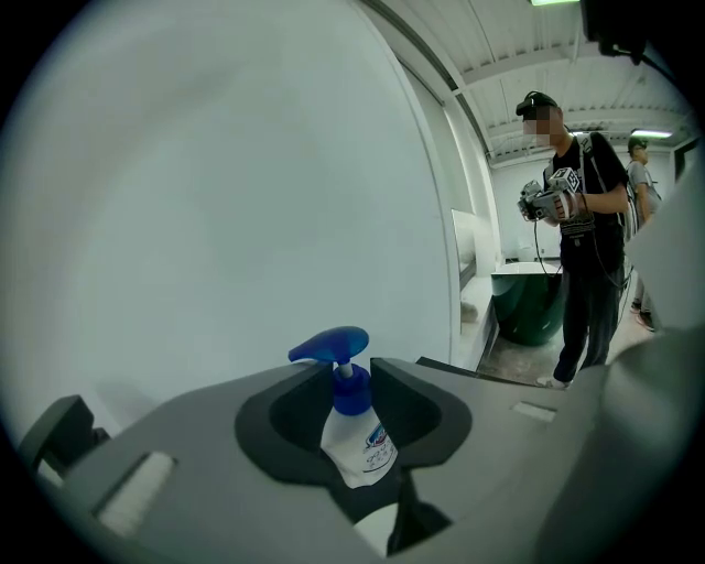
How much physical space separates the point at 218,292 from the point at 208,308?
1.5 cm

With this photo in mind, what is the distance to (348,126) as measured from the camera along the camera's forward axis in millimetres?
194

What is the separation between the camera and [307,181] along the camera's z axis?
160 millimetres

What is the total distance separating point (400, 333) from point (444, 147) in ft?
5.013

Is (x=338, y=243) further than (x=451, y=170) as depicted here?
No

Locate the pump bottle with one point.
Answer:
(359, 442)

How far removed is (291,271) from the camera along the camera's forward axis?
0.150 meters

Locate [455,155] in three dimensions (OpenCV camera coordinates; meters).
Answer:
(0.964, -1.186, 1.219)

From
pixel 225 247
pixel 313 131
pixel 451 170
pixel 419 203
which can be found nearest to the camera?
pixel 225 247

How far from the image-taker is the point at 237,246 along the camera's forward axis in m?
0.119

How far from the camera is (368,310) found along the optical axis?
0.706 ft

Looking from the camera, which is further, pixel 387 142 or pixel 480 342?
pixel 480 342

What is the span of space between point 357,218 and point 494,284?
1.361 metres

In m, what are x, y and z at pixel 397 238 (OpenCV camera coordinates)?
(0.069, -0.067, 0.258)

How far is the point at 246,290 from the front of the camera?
12.5 cm

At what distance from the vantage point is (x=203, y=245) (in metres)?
0.102

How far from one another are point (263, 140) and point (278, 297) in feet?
0.521

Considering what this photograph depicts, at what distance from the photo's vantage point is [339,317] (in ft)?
0.610
